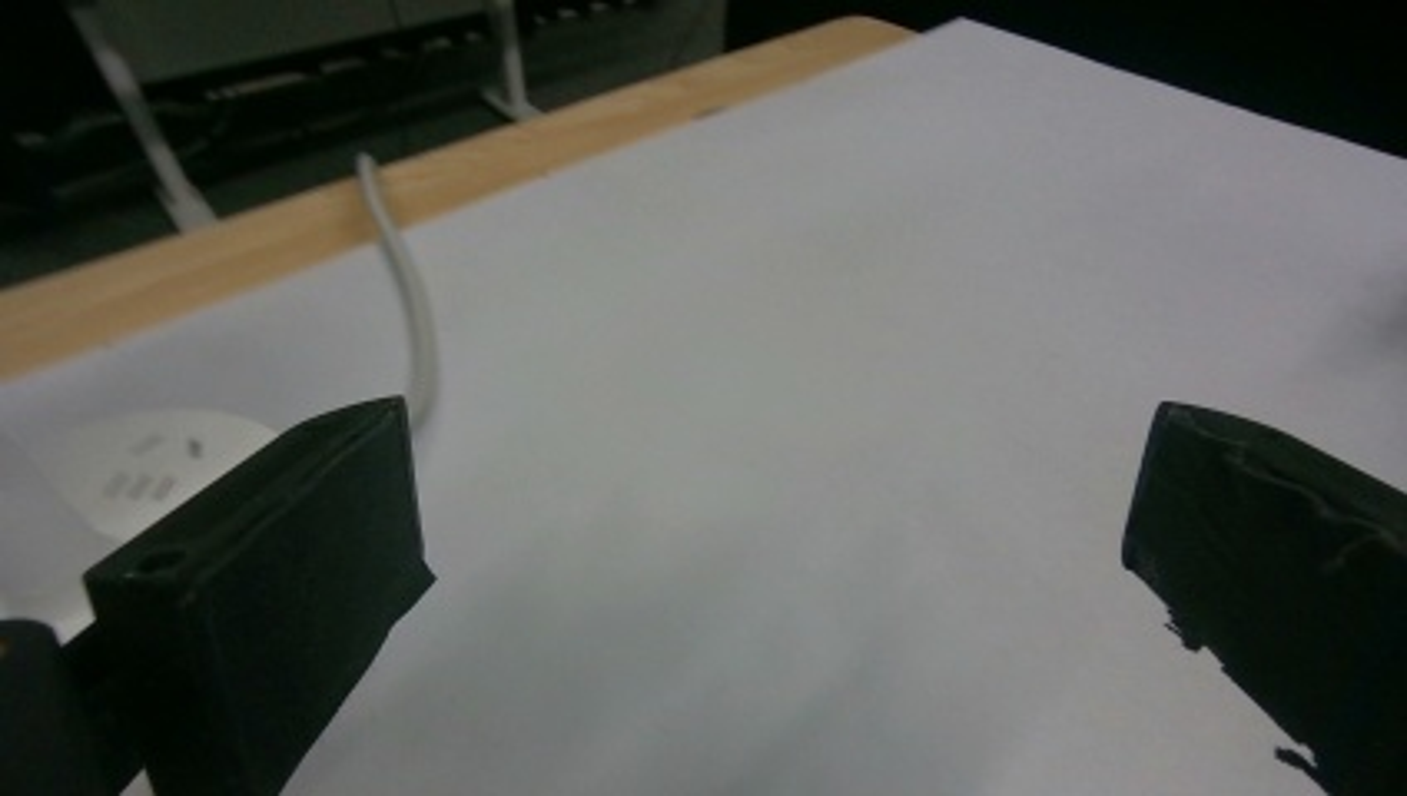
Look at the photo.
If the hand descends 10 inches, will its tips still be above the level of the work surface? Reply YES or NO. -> NO
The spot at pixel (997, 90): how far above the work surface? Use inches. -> 0.0
